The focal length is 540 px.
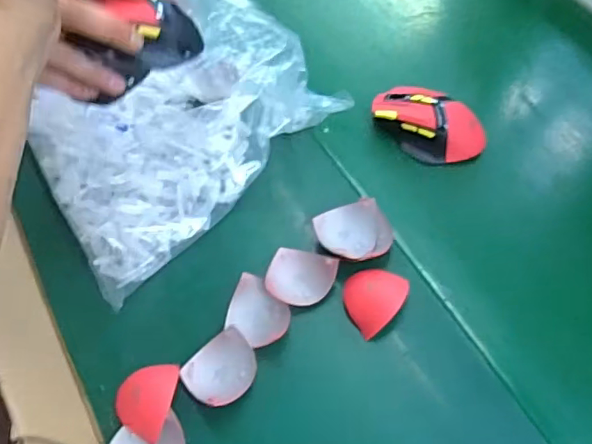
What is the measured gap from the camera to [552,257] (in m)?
0.530

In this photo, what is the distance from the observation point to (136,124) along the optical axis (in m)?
0.569

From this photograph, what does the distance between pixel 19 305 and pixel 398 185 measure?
377 millimetres

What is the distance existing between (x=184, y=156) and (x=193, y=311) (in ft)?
0.522

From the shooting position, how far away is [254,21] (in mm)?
574

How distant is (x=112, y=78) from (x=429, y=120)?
297 mm

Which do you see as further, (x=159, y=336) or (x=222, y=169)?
(x=222, y=169)

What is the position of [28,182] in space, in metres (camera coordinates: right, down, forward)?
(-0.262, -0.037, 0.551)

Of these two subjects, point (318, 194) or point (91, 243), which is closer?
point (91, 243)

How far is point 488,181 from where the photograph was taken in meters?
0.577

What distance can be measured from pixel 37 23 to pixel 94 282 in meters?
0.229

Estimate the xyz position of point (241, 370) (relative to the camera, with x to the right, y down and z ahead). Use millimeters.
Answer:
(-44, 122, 438)

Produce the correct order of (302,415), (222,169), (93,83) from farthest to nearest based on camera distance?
(222,169) → (93,83) → (302,415)

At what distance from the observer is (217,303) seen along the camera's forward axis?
499 millimetres

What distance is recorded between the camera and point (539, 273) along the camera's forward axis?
1.726 feet

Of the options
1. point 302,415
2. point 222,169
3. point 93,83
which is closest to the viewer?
point 302,415

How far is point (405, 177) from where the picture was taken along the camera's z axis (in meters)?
0.578

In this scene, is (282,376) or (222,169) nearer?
(282,376)

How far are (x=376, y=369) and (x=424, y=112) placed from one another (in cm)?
26.4

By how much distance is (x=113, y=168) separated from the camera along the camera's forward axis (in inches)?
21.06

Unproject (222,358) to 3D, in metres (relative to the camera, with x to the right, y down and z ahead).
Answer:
(-0.060, 0.112, 0.442)

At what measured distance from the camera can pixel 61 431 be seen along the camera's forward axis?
411mm

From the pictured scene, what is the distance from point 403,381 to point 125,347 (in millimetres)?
235
